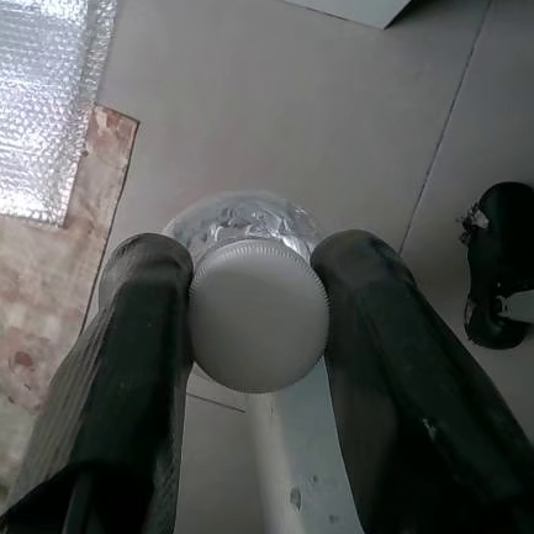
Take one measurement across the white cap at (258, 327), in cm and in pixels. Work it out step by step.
Physical size ≈ 2.8 cm
Opposite edges: (258, 239), (258, 392)
Size in pixels = 392 − 239 = 153 px
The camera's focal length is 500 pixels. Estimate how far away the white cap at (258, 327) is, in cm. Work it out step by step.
Depth = focal length × physical size ÷ size in pixels = 500 × 2.8 ÷ 153 = 9.2 cm
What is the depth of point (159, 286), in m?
0.077
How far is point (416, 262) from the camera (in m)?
0.622
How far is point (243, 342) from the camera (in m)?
0.088
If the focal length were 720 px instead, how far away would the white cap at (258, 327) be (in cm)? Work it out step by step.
Depth = focal length × physical size ÷ size in pixels = 720 × 2.8 ÷ 153 = 13.2 cm
